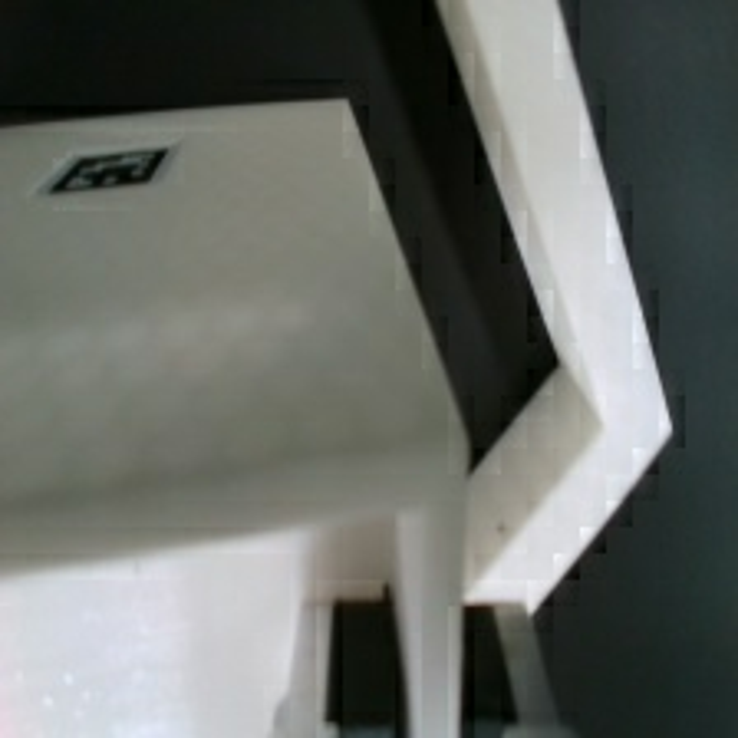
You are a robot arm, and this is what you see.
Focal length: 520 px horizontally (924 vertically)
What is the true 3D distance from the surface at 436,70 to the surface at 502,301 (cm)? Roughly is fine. 5cm.
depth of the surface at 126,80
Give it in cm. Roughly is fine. 15cm.
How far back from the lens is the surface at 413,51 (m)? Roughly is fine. 0.16m.
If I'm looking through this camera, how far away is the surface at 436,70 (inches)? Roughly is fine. 7in.
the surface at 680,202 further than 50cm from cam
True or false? False.
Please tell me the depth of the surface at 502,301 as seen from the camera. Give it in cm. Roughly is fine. 19cm.
